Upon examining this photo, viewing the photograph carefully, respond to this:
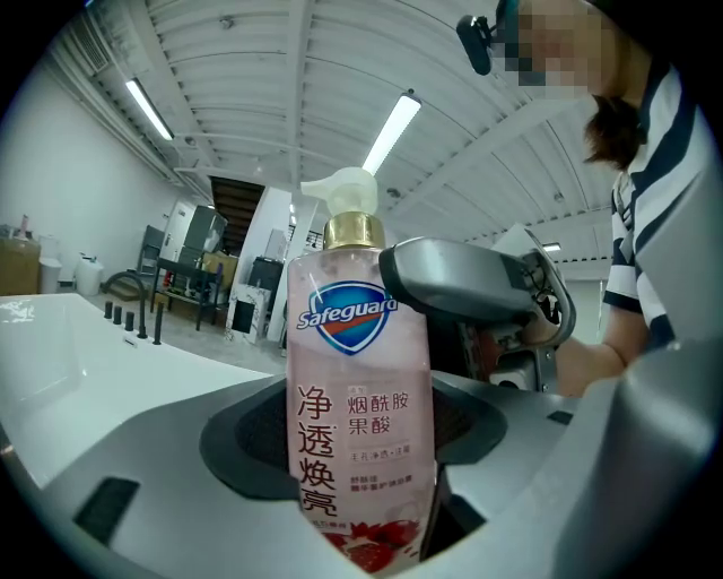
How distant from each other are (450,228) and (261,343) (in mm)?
4059

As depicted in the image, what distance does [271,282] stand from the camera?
2.885 m

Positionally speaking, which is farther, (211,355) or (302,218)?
(302,218)

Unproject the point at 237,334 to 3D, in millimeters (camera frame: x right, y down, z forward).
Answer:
(-1714, 652, 2092)

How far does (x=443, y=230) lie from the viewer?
3290 mm

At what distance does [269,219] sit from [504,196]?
417.0 centimetres

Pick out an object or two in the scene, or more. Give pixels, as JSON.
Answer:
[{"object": "bottle", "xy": [362, 418]}]

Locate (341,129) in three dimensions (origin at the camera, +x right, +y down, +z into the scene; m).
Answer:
(-0.197, -1.862, 1.569)

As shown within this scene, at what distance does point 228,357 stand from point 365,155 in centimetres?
301.4

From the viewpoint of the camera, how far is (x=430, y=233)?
344.9cm

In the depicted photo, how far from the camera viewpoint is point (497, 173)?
149.0 centimetres

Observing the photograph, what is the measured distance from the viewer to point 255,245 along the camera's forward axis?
2.956 metres

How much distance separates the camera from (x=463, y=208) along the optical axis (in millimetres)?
2398

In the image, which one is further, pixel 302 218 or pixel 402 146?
pixel 302 218

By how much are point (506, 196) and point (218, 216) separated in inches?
188.08

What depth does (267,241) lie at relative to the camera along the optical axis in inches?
137.09

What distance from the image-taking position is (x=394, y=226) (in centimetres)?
355.7
